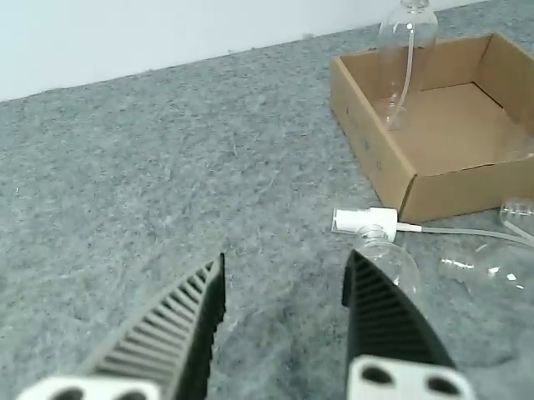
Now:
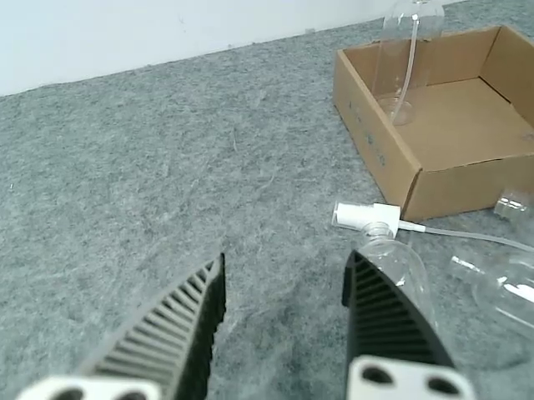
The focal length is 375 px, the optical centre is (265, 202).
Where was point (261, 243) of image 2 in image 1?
[261, 245]
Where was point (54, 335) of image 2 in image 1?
[61, 334]
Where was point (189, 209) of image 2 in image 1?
[191, 212]
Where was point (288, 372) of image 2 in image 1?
[286, 369]
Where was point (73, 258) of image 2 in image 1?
[78, 260]
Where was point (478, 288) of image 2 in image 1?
[469, 288]
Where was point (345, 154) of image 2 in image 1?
[342, 158]
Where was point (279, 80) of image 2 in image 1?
[278, 85]
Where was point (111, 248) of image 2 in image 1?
[115, 250]
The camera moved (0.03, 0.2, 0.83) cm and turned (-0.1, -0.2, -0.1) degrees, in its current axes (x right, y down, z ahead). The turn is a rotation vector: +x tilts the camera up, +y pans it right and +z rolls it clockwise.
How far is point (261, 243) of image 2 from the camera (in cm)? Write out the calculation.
Same point in image 1: (261, 245)
Lens distortion: small
With the camera's turn undone = (261, 245) rotated by (0.1, 0.2, 0.1) degrees = (262, 244)
Shift in x = 262 − 261 = 1 px, too small to triangulate
Estimated depth ≈ 23.7 cm
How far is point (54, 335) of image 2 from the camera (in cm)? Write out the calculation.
Same point in image 1: (61, 334)
Lens distortion: small
With the camera's turn undone = (61, 334) rotated by (0.1, 0.2, 0.1) degrees = (63, 333)
Shift in x = 63 − 54 = 9 px, too small to triangulate
Estimated depth ≈ 20.9 cm
